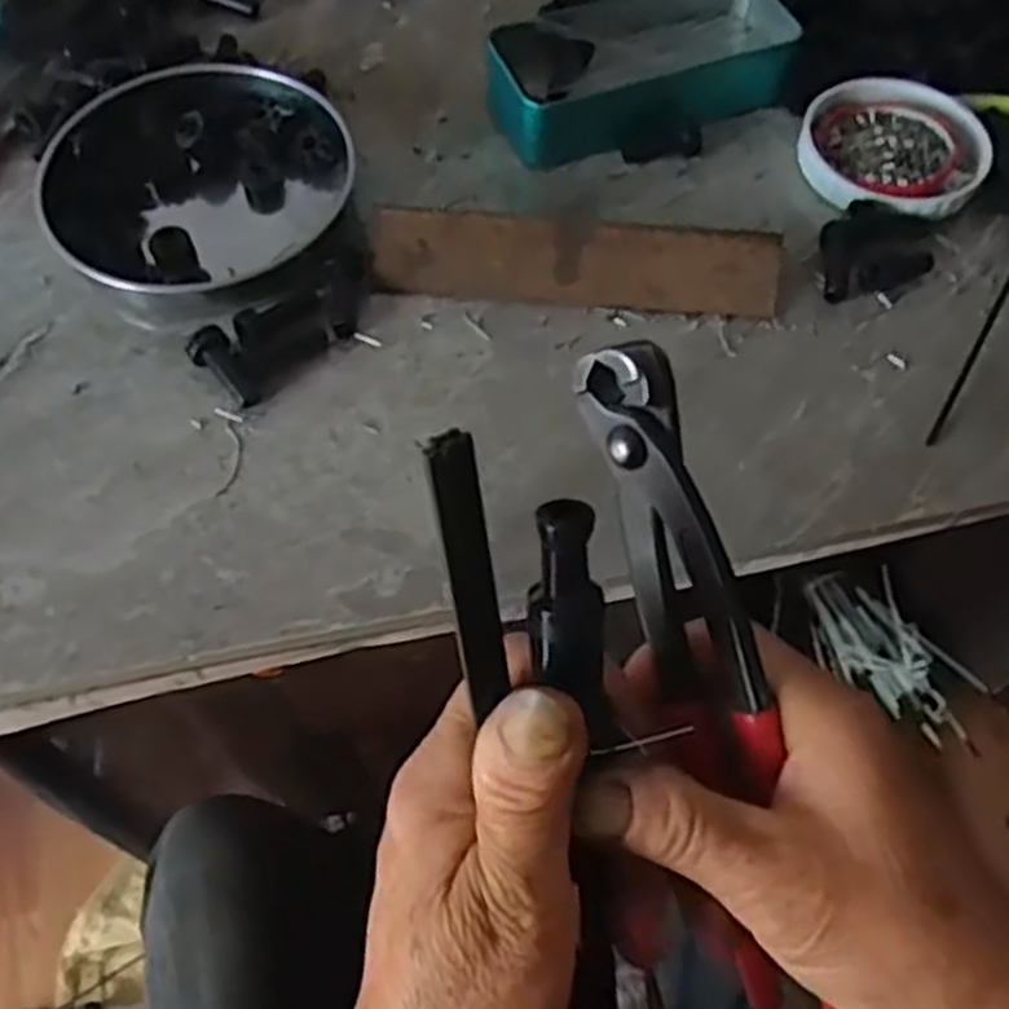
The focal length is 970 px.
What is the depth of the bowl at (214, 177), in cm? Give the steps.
Edge pixels: (35, 191), (351, 191)
Real span ≈ 14.6 cm
Span in the image = 351 - 35 = 316 px
Distance from the camera = focal length × real span / span in the image = 970 × 14.6 / 316 = 44.8 cm
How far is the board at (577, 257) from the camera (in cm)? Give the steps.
Edge pixels: (371, 247), (781, 275)
Real span ≈ 18.1 cm
Span in the image = √((781 - 371)² + (275 - 247)²) = 411 px
Distance from the camera = focal length × real span / span in the image = 970 × 18.1 / 411 = 42.7 cm
